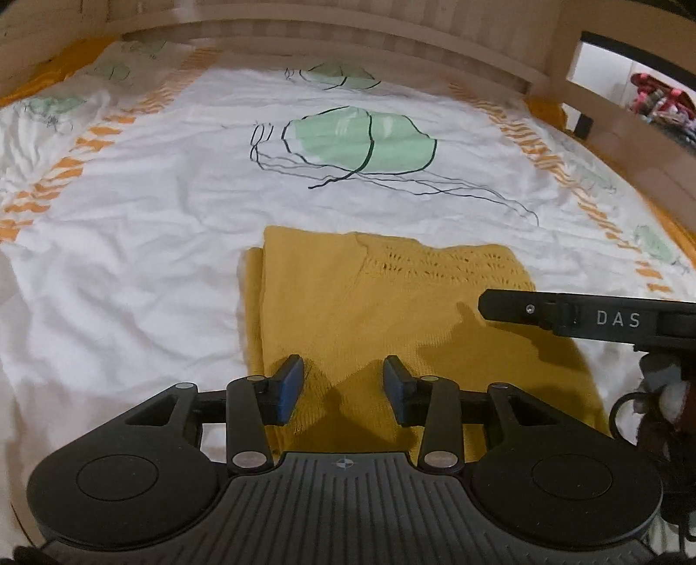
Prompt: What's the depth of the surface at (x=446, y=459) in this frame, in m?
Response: 0.061 m

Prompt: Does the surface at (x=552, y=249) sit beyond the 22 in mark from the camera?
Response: no

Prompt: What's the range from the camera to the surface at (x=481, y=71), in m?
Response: 1.011 m

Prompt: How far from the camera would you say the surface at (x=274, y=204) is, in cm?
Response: 29.3 cm

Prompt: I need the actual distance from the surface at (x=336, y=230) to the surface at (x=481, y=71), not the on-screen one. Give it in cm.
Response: 126.5 cm

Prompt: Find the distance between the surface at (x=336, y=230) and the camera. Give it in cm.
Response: 27.4 cm

